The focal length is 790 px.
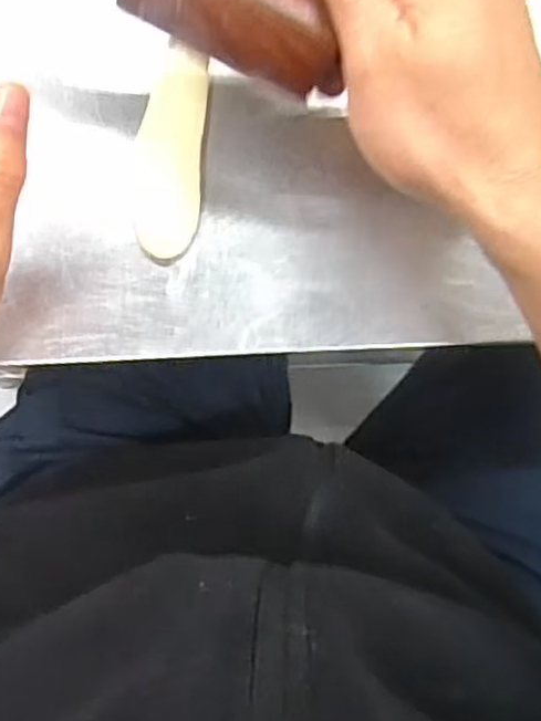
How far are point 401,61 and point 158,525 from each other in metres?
0.23

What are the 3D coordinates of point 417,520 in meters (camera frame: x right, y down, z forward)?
(0.078, 0.088, 0.437)

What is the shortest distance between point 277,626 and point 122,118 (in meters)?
0.28

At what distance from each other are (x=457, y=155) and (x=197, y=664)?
0.643 ft

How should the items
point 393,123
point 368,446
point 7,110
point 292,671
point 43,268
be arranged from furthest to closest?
1. point 368,446
2. point 43,268
3. point 393,123
4. point 7,110
5. point 292,671

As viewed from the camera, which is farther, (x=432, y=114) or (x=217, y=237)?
(x=217, y=237)

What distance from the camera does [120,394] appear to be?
1.557 ft

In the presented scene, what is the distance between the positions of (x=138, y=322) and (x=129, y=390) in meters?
0.09

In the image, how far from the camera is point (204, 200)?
1.317 feet

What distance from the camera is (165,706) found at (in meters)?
0.22

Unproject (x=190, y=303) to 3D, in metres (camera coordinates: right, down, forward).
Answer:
(-0.042, -0.028, 0.399)

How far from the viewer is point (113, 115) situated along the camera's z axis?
1.345 ft

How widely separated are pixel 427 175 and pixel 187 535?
0.20 meters

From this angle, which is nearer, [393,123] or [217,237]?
[393,123]

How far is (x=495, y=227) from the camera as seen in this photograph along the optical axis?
300 mm

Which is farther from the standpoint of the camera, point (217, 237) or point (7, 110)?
point (217, 237)

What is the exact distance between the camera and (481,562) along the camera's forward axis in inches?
17.94

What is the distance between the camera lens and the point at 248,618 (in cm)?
24.8

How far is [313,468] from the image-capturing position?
418mm

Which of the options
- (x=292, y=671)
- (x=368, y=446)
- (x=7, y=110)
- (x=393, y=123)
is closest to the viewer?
(x=292, y=671)

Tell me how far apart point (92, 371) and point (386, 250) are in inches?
7.23

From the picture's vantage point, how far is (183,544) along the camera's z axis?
0.38 meters

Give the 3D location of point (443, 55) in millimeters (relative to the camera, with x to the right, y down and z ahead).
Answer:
(58, -105, 284)
